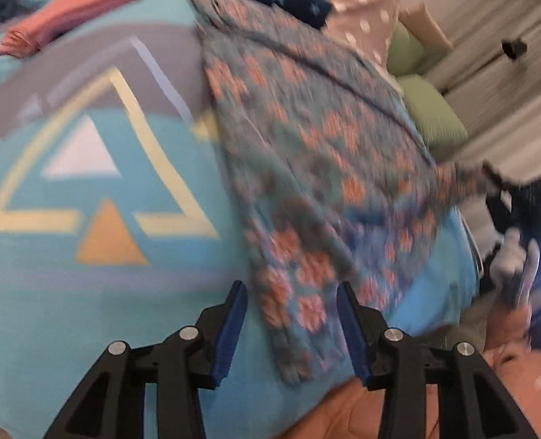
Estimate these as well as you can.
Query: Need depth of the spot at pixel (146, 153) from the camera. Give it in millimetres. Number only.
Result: 123
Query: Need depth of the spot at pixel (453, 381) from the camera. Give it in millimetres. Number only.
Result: 49
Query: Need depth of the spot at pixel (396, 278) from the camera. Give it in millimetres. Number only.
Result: 185
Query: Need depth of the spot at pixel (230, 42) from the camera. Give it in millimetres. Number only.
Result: 215
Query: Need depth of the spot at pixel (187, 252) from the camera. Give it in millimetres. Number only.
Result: 112
